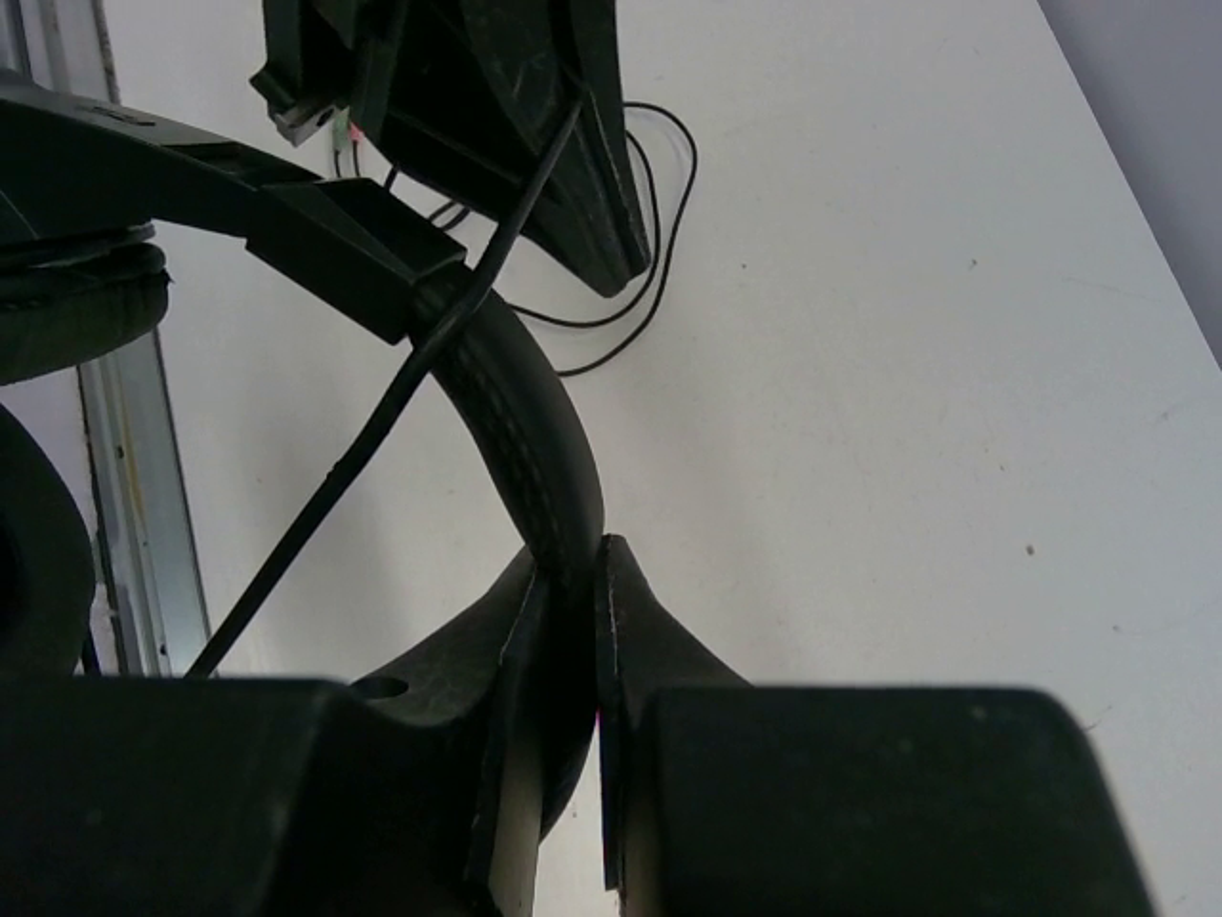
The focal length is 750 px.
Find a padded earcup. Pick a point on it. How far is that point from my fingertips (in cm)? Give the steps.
Where the fingertips would meet: at (579, 553), depth ≈ 14.9 cm
Padded earcup: at (65, 314), depth ≈ 10.7 cm
Forward = object depth - fingertip depth = 10.7 - 14.9 = -4.2 cm
Right of the fingertips ≈ -7.3 cm
Down from the fingertips ≈ -3.9 cm
Distance = sqrt(forward^2 + right^2 + down^2) = sqrt((-4.2)^2 + (-7.3)^2 + (-3.9)^2) = 9.3 cm
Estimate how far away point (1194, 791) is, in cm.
45.7
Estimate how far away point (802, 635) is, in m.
0.439
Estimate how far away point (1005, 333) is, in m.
0.523
